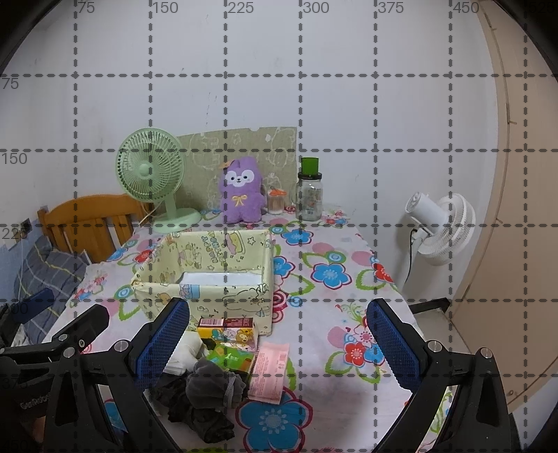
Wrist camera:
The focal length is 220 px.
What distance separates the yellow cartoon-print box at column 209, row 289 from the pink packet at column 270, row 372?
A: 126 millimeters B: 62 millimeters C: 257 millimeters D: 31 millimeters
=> A
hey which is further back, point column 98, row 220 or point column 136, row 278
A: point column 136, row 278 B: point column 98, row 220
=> B
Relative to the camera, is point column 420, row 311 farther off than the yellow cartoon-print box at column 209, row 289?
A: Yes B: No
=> A
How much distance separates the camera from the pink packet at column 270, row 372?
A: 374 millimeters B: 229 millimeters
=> B
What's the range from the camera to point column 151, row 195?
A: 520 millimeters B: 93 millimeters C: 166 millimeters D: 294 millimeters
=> A
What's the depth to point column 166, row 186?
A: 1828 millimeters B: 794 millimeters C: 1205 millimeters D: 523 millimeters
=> D
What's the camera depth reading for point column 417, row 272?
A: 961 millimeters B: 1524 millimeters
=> A
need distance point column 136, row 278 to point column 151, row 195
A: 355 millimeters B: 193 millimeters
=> A
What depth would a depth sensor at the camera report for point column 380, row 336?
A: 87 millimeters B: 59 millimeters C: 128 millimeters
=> A
